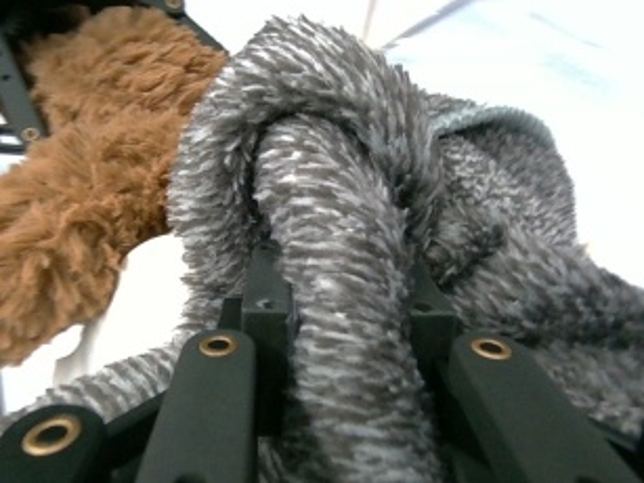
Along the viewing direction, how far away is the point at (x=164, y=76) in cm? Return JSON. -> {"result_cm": 17.9}
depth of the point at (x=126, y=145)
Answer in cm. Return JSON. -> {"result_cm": 16.8}
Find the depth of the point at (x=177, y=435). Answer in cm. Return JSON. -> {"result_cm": 5.2}
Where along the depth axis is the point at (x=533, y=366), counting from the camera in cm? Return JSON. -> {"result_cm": 6.8}
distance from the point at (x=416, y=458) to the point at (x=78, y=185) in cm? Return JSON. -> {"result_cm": 15.1}
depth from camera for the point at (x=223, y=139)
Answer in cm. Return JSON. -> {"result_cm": 8.8}
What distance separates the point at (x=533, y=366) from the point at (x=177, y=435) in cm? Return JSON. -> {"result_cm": 5.0}
